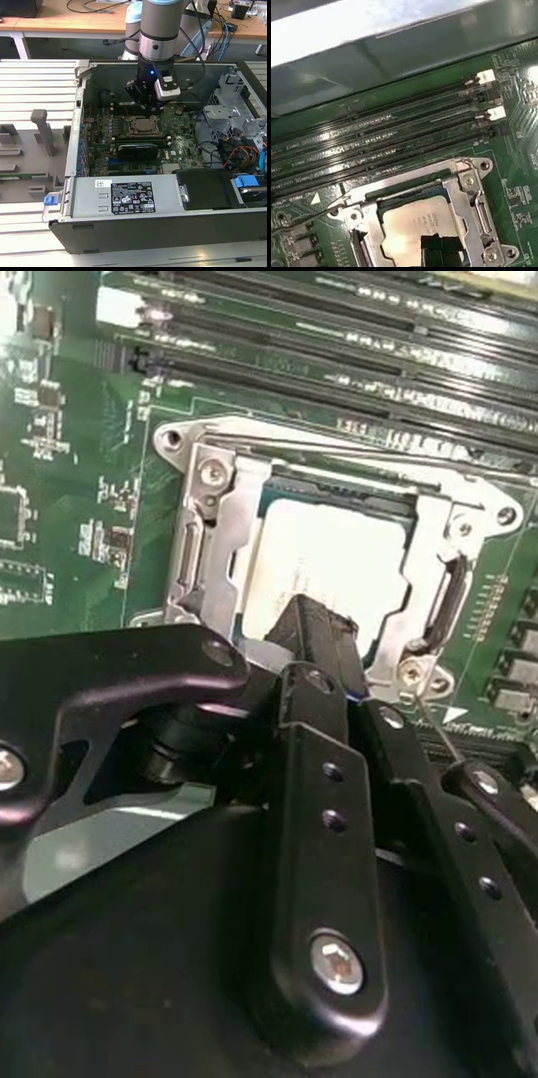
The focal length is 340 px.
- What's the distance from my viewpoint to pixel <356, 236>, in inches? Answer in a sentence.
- From the lens, pixel <356, 236> is about 8.1 inches away.
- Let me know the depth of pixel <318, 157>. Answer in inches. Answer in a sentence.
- The z-distance from the camera to pixel <318, 157> is 8.1 inches.
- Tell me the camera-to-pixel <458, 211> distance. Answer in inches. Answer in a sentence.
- The distance between the lens and pixel <458, 211> is 7.8 inches.
